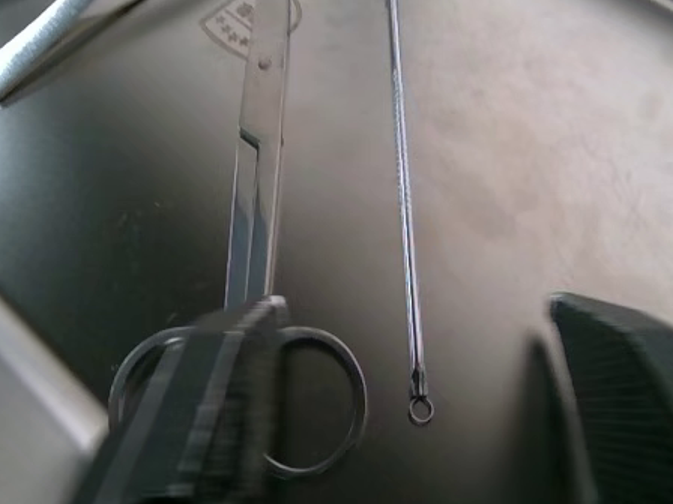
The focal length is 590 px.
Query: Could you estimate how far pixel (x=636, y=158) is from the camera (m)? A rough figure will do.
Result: About 0.13m from the camera.
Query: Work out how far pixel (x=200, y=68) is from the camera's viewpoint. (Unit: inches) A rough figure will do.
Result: The camera is 6in from pixel (x=200, y=68).
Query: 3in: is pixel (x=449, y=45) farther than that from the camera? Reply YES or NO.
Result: YES
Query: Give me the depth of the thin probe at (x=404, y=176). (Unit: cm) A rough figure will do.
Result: About 13cm.
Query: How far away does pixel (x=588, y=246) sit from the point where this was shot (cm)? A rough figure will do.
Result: The camera is 12cm from pixel (x=588, y=246).
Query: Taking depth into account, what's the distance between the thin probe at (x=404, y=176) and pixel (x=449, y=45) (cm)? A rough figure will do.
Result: I'd say 4cm.
